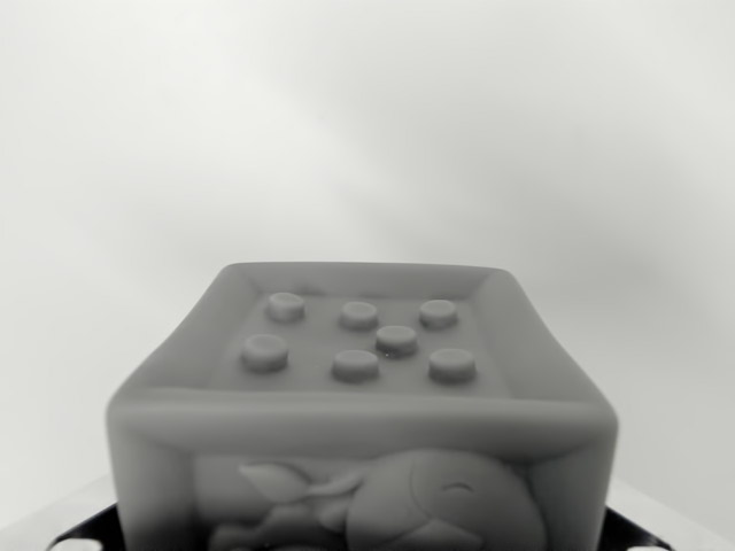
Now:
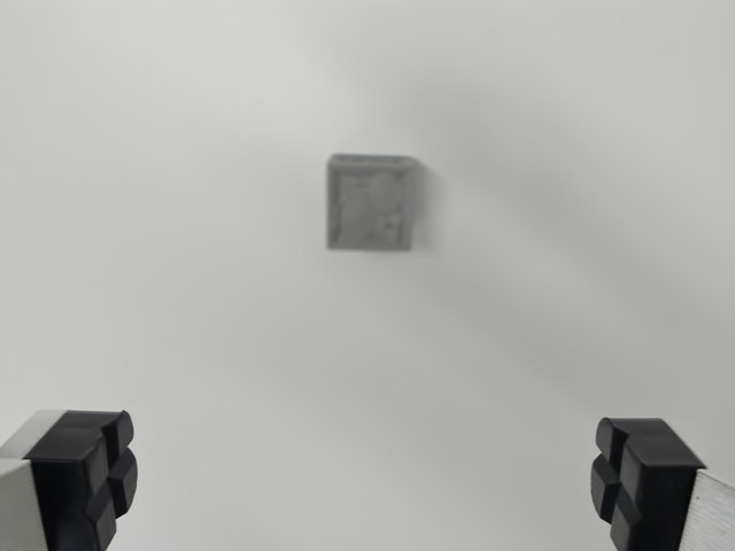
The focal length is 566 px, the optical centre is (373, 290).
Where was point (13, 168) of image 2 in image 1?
out of view
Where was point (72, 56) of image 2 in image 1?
out of view
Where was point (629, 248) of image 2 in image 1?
out of view
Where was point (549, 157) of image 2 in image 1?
[684, 197]
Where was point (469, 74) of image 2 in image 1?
[539, 42]
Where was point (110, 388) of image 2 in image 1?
out of view
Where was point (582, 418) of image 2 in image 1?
out of view
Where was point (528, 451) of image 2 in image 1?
out of view
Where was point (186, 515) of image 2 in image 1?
out of view
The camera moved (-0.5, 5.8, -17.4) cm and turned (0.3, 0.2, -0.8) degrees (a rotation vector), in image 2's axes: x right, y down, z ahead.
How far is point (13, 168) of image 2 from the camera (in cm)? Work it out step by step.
Same point in image 1: out of view, so can't triangulate
Depth by eye ≈ 38.2 cm
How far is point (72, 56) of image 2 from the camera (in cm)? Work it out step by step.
Same point in image 1: out of view, so can't triangulate
Depth by eye ≈ 36.2 cm
